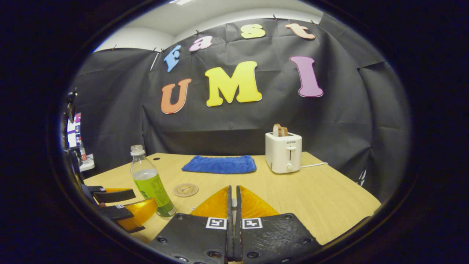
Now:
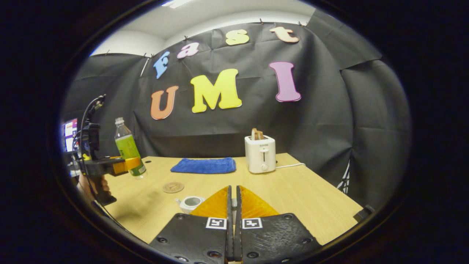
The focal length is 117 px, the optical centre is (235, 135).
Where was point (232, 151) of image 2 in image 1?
[251, 149]
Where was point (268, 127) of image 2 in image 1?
[290, 124]
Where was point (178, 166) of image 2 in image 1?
[191, 164]
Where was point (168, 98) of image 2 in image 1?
[180, 91]
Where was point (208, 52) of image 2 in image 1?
[223, 45]
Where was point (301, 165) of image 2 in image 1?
[324, 165]
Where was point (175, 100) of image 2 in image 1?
[187, 93]
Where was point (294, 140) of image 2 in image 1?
[316, 139]
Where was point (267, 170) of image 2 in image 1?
[292, 170]
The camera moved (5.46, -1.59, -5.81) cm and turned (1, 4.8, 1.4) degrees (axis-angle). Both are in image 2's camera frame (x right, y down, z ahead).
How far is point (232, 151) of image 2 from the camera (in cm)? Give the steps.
Same point in image 1: (251, 149)
Lens distortion: small
With the camera's turn undone = (251, 149) rotated by (-1, -4.8, -1.4) degrees = (241, 151)
Parallax in x = 241 - 232 = 9 px, too small to triangulate
Estimated depth ≈ 75.0 cm
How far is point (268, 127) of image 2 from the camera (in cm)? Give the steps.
Same point in image 1: (290, 124)
Lens distortion: too large to triangulate
Estimated depth ≈ 68.6 cm
